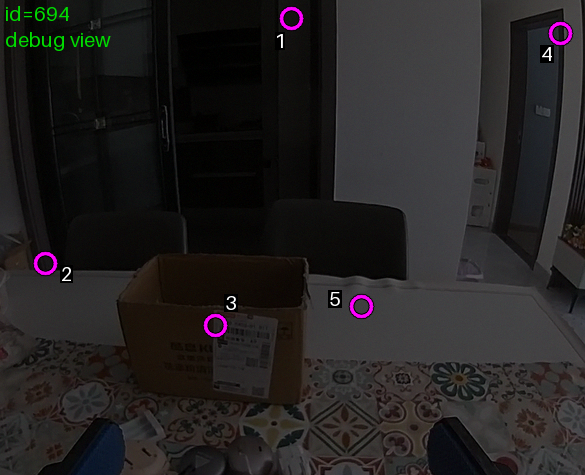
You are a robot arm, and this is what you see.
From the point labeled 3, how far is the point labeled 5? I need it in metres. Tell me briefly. 0.38 m
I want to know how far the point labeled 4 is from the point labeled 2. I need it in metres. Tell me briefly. About 3.79 m apart.
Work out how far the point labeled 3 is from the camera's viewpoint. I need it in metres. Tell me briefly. I'd estimate 0.45 m.
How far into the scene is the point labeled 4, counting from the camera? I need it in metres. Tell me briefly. I'd say 2.20 m.
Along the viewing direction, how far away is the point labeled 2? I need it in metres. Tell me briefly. Around 1.89 m.
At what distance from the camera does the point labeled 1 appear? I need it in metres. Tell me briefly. Looks like 1.62 m.
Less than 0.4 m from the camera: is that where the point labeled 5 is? No.
